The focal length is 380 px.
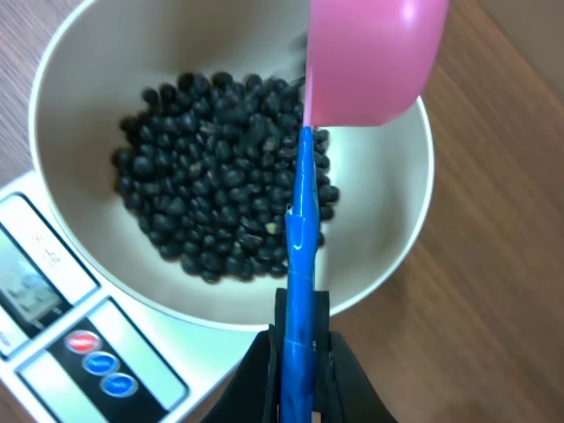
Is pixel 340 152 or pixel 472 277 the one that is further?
pixel 472 277

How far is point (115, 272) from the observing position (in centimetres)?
14.1

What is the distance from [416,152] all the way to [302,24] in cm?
9.1

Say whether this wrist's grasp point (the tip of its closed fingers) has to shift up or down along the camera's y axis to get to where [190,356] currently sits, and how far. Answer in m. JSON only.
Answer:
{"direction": "down", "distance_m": 0.043}

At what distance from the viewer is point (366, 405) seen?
6.0 cm

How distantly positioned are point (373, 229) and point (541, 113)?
0.895ft

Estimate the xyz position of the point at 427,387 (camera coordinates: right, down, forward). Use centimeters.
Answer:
(10.0, 12.1, 25.6)

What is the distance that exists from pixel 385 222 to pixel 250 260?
73 millimetres

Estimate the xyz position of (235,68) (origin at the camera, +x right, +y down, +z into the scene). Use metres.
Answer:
(-0.027, -0.084, 0.227)

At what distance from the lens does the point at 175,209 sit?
194mm

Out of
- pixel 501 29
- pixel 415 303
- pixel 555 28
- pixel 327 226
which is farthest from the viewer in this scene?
pixel 501 29

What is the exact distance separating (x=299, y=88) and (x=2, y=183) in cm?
18.1

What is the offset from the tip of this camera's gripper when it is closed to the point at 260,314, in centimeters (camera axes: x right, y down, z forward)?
(-1.3, 0.7, 6.0)

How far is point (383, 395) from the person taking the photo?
0.814 ft

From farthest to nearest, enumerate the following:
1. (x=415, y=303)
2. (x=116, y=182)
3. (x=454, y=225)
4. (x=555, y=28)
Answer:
(x=555, y=28), (x=454, y=225), (x=415, y=303), (x=116, y=182)

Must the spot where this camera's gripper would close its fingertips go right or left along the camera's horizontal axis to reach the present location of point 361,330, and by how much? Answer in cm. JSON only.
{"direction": "right", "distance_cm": 4.9}

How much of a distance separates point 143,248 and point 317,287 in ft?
0.284

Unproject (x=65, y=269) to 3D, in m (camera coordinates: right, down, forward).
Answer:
(-0.113, 0.030, 0.204)

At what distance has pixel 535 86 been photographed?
1.167 ft

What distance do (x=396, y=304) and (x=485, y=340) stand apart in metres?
0.078

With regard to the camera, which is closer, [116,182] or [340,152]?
[116,182]

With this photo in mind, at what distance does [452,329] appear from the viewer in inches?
10.68

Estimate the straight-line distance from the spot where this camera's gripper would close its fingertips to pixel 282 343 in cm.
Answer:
1.2

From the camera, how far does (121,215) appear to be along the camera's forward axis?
189mm

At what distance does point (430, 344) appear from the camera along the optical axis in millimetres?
265

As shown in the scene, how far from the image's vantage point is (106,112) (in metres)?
0.187

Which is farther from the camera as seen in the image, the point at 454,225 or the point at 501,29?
the point at 501,29
